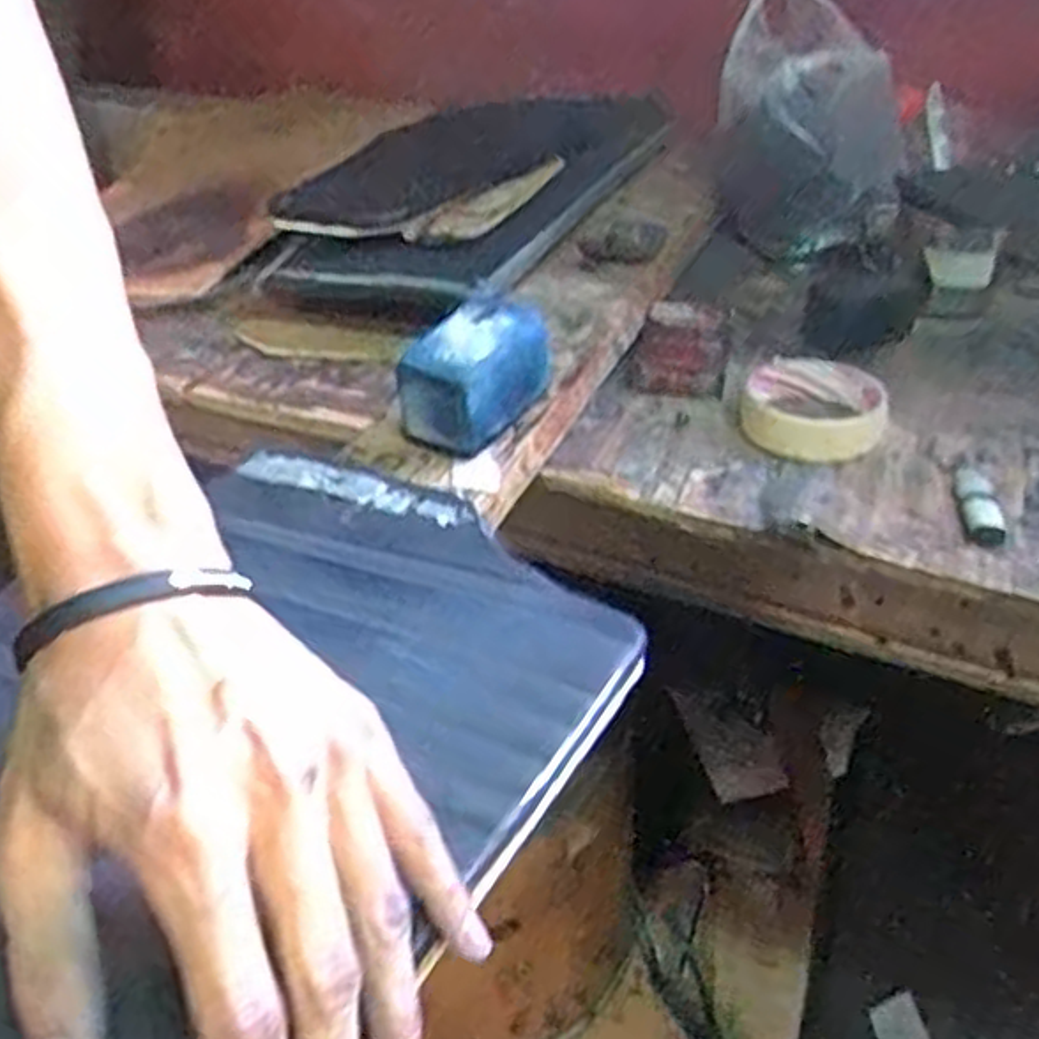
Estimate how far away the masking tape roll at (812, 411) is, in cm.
62.2
